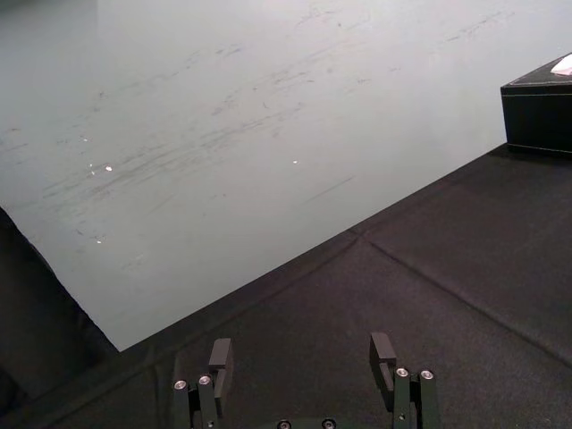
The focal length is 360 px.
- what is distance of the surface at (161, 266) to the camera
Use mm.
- The depth of the surface at (161, 266) is 722 millimeters.
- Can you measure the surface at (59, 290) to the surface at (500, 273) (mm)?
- In the real scene, the surface at (59, 290) and the surface at (500, 273) are separated by 710 millimeters, point to point.
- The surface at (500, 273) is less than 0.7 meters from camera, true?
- yes
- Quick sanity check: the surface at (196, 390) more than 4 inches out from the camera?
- yes
